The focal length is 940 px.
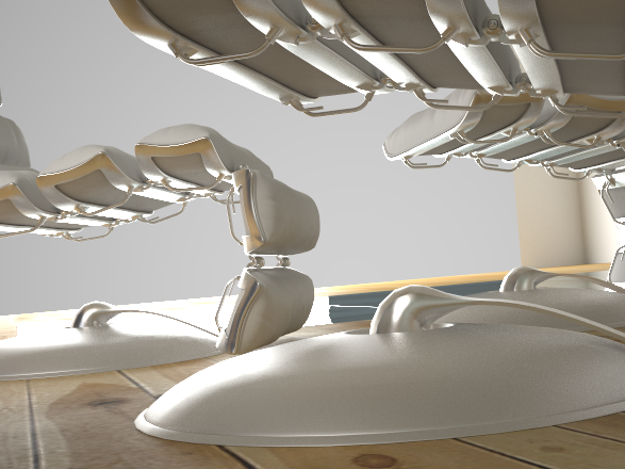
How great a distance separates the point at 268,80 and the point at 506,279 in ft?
2.84

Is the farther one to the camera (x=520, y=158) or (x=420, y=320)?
(x=520, y=158)

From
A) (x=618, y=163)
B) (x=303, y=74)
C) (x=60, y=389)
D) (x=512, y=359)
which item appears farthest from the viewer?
(x=618, y=163)

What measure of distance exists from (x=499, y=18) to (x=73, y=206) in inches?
38.9

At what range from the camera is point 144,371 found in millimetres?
1474

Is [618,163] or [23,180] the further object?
[618,163]

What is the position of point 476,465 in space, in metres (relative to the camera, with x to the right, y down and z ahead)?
(0.11, 0.15, 0.60)

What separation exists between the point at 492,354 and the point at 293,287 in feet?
3.05

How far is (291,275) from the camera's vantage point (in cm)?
183

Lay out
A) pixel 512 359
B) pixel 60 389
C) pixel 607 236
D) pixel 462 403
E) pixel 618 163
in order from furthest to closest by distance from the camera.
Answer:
pixel 607 236, pixel 618 163, pixel 60 389, pixel 512 359, pixel 462 403

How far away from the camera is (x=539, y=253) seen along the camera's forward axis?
824 centimetres

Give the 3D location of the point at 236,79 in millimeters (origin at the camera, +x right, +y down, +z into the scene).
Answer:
(-82, -169, 1034)

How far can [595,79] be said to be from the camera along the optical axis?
99 centimetres

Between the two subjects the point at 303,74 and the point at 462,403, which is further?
the point at 303,74

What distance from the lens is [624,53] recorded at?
0.74m

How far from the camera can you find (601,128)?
5.27 ft

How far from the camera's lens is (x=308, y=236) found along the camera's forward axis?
1.81 m

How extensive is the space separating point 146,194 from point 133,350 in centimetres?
30

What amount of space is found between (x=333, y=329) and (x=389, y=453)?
1434mm

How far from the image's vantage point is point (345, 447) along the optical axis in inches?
27.6

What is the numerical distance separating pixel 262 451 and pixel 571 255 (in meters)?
7.98

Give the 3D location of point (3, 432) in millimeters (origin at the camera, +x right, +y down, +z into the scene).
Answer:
(-304, 195, 942)

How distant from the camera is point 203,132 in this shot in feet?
4.91
